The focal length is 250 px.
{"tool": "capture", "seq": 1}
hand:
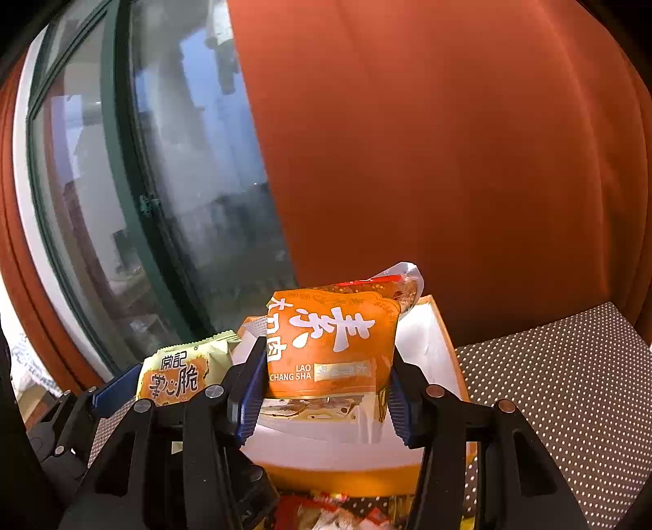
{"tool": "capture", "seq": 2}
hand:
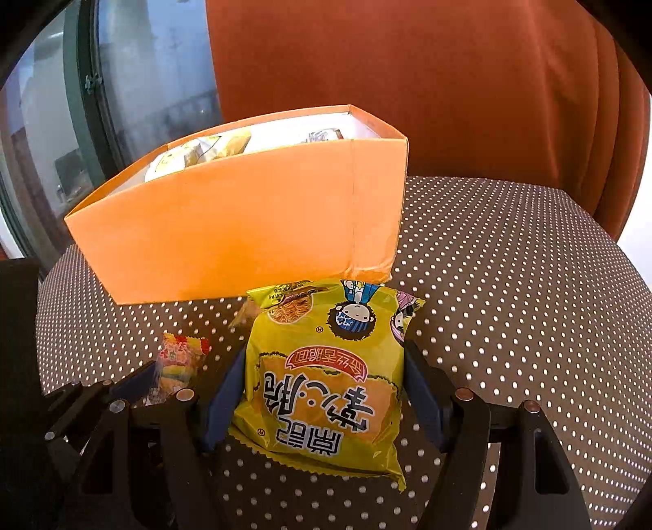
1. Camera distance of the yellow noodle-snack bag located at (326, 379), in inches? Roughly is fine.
4 in or so.
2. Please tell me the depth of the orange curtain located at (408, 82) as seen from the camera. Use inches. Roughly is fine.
Somewhere near 10 in.
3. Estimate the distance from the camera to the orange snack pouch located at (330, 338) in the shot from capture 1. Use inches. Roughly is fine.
Around 4 in.
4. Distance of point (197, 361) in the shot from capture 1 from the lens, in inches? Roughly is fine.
Maybe 5 in.
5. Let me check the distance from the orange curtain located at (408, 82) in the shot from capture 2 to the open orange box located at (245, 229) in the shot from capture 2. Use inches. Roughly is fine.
I'd say 12 in.
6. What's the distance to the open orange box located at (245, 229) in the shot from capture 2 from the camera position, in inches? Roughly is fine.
6 in from the camera.
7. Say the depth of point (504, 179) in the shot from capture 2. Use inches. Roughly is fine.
Around 14 in.
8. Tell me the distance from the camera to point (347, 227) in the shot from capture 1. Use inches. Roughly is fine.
The depth is 11 in.
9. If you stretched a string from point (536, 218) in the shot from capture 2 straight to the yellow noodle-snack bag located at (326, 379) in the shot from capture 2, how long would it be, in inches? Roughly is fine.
Just about 15 in.
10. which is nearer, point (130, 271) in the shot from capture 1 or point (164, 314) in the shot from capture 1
Point (164, 314) in the shot from capture 1, by the look of it.
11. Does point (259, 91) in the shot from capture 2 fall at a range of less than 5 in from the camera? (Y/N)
N
